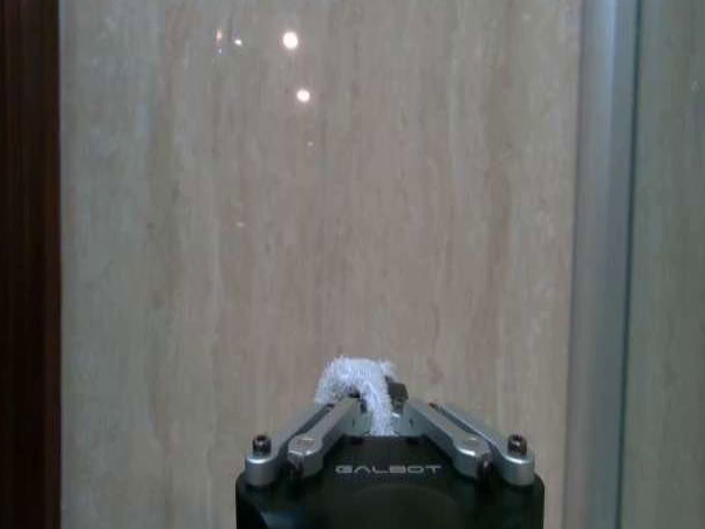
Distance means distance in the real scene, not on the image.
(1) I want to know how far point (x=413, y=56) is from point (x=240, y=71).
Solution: roughly 16.8 cm
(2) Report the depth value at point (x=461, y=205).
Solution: roughly 38.1 cm
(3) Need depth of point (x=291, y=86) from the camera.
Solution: roughly 36.9 cm
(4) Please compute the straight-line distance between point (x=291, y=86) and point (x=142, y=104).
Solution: roughly 14.0 cm
